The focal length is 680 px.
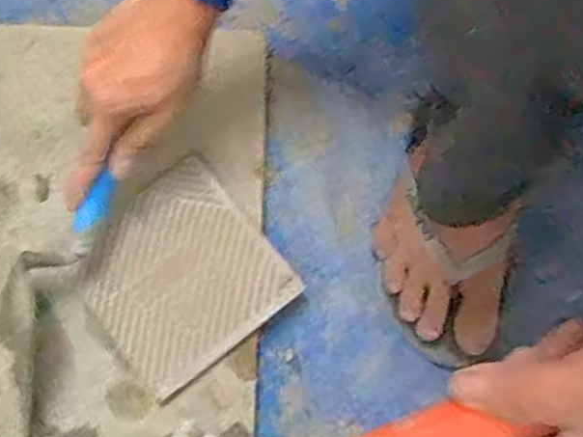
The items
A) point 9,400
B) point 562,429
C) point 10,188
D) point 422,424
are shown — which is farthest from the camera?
point 10,188

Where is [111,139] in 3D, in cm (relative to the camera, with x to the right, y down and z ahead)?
(-13.0, -5.8, 48.4)

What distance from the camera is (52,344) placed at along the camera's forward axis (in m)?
0.53

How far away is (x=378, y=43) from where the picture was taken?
0.66m

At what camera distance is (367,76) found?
0.65 meters

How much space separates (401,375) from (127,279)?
234 millimetres

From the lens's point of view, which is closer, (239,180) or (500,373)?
(500,373)

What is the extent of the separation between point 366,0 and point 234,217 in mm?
257

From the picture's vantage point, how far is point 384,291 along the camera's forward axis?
0.58 meters

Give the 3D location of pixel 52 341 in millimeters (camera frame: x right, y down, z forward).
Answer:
(-193, 100, 534)

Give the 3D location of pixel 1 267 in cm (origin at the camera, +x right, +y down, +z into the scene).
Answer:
(-24.0, 4.1, 54.0)

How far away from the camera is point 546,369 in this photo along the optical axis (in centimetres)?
31.5

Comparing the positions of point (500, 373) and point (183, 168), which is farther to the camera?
point (183, 168)

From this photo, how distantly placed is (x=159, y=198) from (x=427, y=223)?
0.22 metres

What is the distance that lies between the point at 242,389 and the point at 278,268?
0.330ft

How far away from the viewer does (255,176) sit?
597 mm

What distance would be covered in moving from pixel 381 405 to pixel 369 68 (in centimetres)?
30.1

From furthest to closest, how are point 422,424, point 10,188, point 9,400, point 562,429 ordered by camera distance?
point 10,188 > point 9,400 > point 422,424 > point 562,429

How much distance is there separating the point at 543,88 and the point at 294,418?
34.1 cm

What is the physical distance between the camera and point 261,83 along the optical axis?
0.65 meters

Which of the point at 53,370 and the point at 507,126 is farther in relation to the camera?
the point at 507,126

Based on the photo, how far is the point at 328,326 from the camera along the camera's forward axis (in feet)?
1.90

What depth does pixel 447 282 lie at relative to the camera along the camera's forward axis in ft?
1.87
